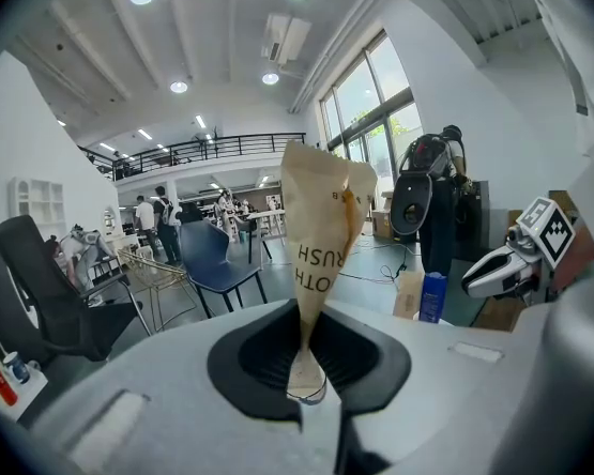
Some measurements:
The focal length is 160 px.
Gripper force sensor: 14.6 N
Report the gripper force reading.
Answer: The gripper force reading is 14.6 N.
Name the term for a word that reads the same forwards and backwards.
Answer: A word that reads the same forwards and backwards is called a palindrome.
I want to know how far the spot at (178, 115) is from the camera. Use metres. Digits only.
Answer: 4.4
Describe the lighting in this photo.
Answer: Bright, with daylight and ceiling lights
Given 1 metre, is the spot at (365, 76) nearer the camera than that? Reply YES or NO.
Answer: NO
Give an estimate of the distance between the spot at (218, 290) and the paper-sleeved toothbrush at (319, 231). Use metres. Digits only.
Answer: 1.0
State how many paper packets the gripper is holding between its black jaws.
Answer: The gripper is holding one paper packet.
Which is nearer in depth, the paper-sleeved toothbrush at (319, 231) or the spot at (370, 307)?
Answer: paper-sleeved toothbrush at (319, 231)
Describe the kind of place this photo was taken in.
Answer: It was taken in a large, high-ceilinged indoor workspace with white walls and an upper level with a railing.
